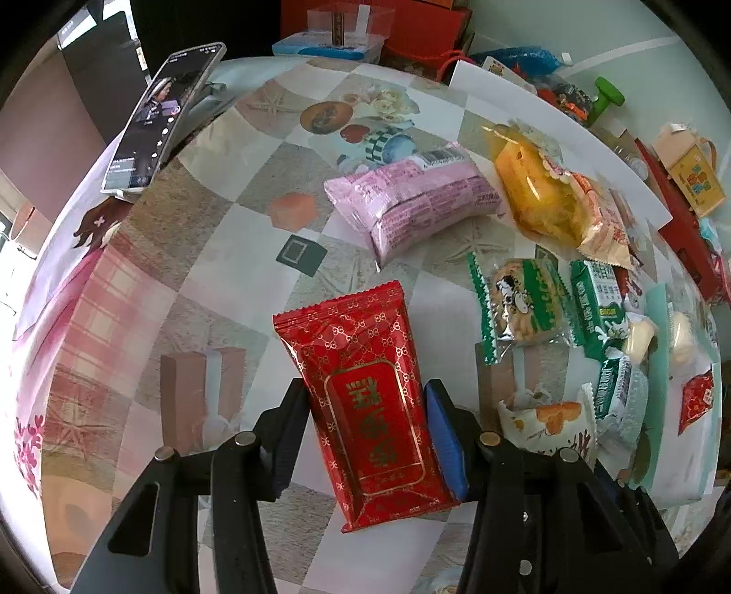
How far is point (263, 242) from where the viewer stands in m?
0.151

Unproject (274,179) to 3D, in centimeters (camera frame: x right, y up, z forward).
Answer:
(-5.9, 8.9, 16.3)

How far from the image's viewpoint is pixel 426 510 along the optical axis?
10.4cm

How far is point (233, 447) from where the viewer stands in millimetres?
72

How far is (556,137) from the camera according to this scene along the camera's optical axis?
0.787ft

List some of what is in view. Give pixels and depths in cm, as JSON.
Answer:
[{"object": "phone", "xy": [160, 119], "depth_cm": 14.0}, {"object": "pink packet", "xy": [411, 206], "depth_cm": 13.3}, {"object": "checked tablecloth", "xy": [219, 256], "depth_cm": 14.3}, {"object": "yellow packet", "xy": [535, 192], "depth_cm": 15.1}, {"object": "red foil snack packet", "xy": [347, 347], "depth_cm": 11.9}]

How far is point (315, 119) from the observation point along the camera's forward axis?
185mm

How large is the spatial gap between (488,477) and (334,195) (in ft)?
0.500

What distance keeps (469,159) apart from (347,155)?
0.279 ft

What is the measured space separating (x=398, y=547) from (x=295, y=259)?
0.557ft

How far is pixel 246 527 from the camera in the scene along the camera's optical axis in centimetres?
4.6

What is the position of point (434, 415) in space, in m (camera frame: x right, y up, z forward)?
(0.028, -0.040, 0.104)

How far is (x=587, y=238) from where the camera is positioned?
15.4 centimetres

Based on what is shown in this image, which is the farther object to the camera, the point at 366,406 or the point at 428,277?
the point at 428,277

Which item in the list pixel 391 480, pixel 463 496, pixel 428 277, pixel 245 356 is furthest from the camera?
pixel 428 277

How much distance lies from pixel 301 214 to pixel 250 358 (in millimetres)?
89

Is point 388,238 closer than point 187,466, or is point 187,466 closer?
point 187,466

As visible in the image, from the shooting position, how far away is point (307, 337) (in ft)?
0.394
